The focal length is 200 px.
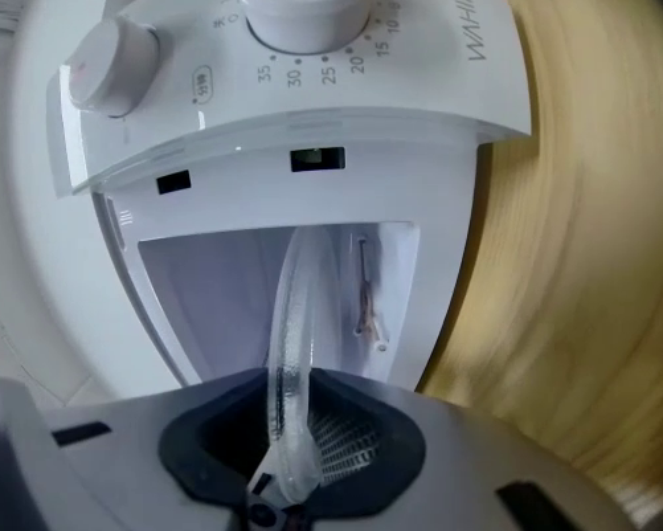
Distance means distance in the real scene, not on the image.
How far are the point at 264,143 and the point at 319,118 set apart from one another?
2.7 cm

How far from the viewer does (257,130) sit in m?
0.075

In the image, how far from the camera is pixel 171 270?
0.128 m

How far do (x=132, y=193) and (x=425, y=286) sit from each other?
0.185 m

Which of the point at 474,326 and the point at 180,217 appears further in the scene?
the point at 474,326

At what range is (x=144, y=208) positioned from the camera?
0.287ft

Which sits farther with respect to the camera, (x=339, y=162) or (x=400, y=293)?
(x=400, y=293)

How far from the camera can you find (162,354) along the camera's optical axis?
5.52 inches

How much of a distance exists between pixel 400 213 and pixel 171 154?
11.9cm

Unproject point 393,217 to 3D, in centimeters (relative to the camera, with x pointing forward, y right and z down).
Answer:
(9.7, 3.1, -2.3)

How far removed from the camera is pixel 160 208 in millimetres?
89

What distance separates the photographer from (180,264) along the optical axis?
0.139 meters

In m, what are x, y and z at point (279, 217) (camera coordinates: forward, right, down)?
(0.096, -0.025, -0.024)

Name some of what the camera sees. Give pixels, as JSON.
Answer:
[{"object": "dial panel", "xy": [302, 61]}]

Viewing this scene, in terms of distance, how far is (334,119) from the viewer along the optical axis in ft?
0.247

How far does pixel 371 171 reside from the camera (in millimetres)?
87

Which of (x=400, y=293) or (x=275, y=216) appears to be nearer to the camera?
(x=275, y=216)

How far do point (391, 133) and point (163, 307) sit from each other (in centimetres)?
18.4
